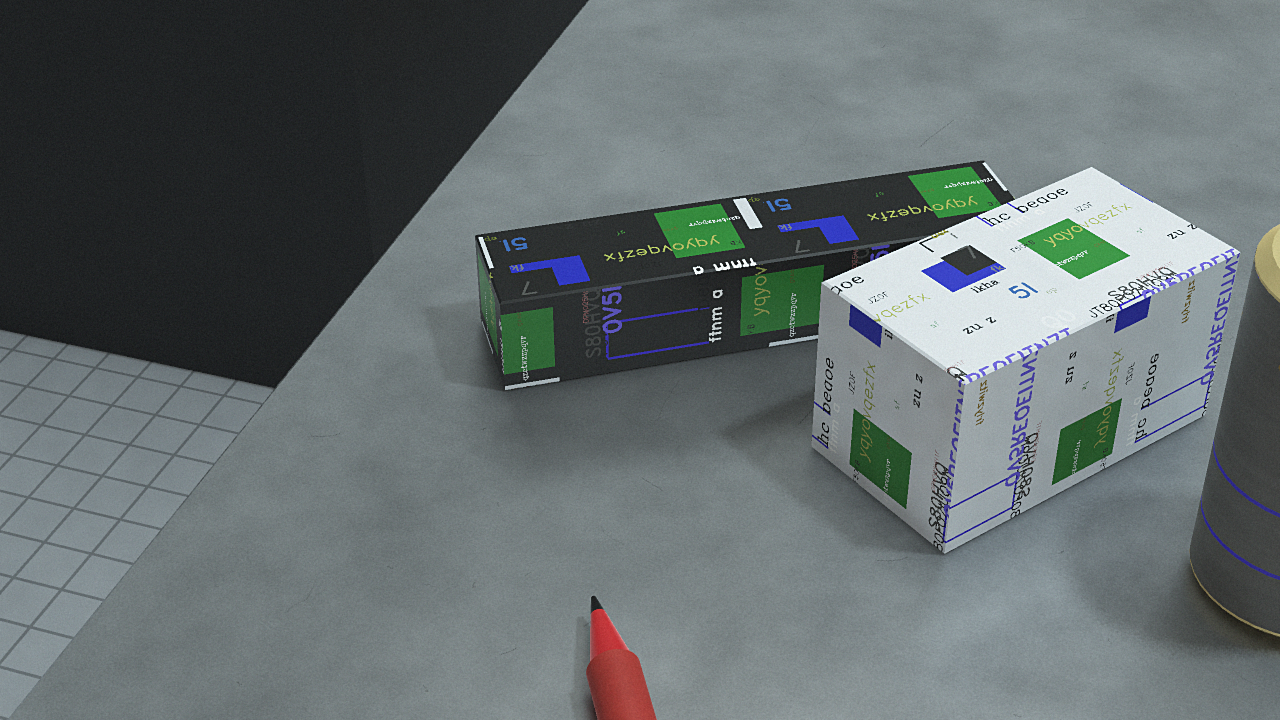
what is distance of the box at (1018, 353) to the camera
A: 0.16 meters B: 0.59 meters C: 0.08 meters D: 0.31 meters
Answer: B
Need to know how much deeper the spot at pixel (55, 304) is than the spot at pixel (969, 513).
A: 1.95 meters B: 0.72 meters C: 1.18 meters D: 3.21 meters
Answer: C
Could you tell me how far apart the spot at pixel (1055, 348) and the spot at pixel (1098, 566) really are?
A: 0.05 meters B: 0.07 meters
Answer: B
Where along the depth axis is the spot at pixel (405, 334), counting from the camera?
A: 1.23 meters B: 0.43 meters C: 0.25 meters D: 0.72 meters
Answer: D
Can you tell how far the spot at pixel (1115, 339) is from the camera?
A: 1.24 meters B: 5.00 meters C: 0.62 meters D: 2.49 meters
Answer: C
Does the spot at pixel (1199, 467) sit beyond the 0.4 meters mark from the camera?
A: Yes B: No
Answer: A
